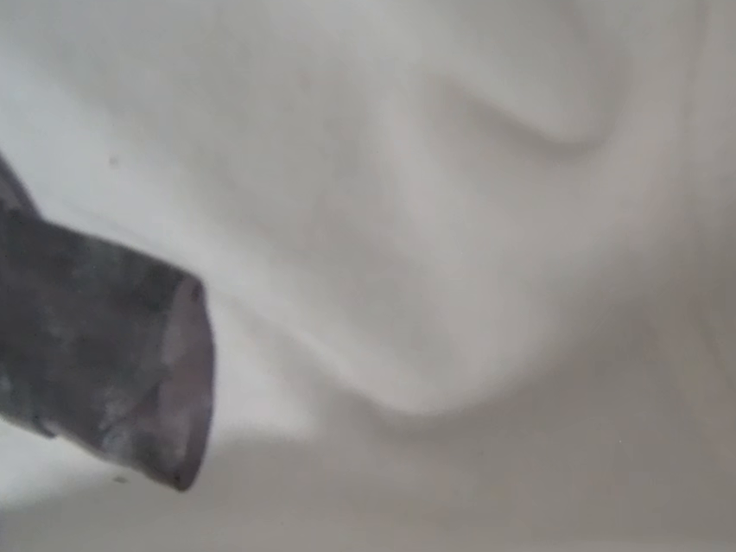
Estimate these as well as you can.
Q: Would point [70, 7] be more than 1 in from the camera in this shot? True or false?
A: true
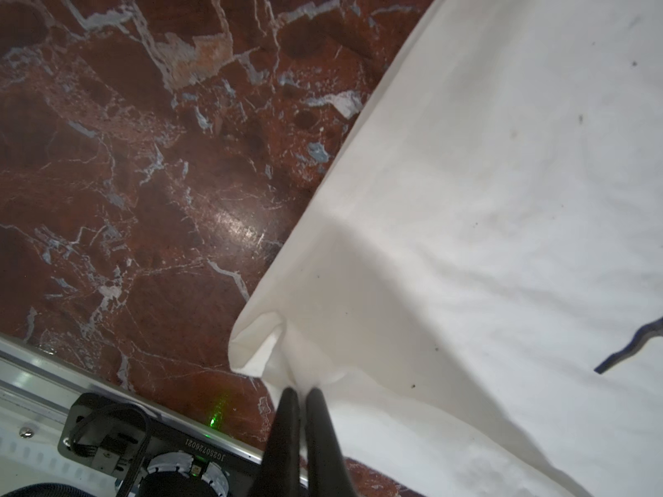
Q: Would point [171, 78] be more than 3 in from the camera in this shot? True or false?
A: true
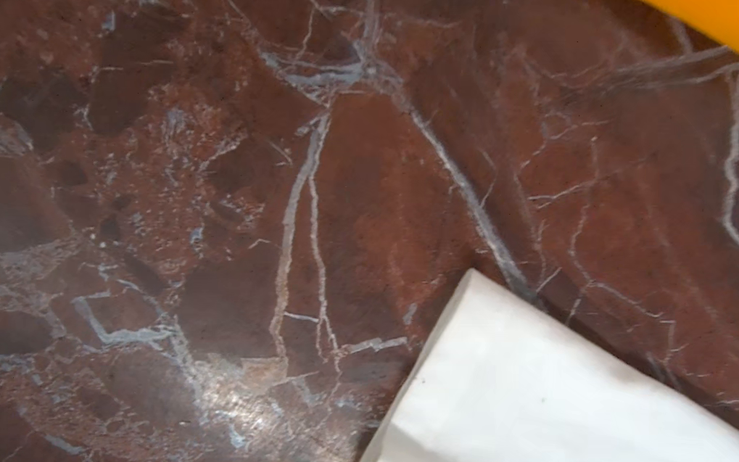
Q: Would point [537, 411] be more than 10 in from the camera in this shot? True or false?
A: false
